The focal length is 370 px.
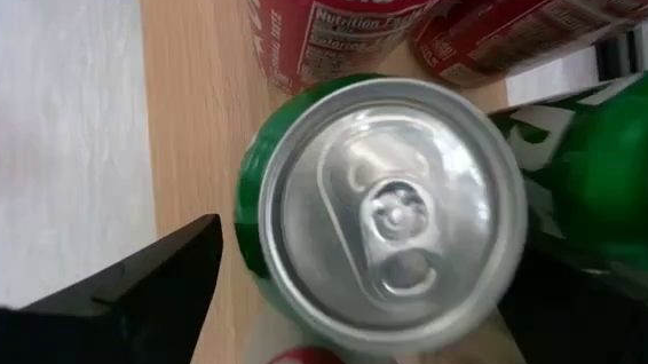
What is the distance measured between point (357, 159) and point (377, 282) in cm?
2.4

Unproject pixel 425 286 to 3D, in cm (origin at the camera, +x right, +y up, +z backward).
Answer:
(2.0, -2.1, -7.4)

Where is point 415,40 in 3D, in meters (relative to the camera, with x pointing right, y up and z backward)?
(0.049, 0.076, -0.198)

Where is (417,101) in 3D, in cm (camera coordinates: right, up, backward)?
(1.9, 1.7, -7.6)

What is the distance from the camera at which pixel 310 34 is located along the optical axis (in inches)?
4.15

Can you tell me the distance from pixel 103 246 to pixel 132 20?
0.145 m

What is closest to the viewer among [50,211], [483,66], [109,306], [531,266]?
[109,306]

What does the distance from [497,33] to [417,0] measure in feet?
0.245

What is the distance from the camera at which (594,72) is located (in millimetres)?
283

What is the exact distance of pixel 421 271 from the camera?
0.074m

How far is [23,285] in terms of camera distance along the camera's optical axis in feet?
0.720

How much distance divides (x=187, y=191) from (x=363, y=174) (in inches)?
5.35

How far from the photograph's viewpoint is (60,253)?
0.733ft

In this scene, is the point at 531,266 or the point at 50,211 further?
the point at 50,211

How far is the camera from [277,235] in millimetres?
76

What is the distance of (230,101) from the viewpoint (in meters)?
0.192

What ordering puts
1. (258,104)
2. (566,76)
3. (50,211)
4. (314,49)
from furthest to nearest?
(566,76)
(50,211)
(258,104)
(314,49)

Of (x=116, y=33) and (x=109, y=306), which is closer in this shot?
(x=109, y=306)

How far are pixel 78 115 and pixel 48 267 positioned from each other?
0.315ft

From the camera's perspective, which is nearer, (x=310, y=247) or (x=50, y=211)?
(x=310, y=247)

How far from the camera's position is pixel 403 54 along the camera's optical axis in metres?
0.205

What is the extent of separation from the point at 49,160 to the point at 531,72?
0.332 metres

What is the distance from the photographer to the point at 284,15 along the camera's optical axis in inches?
3.96
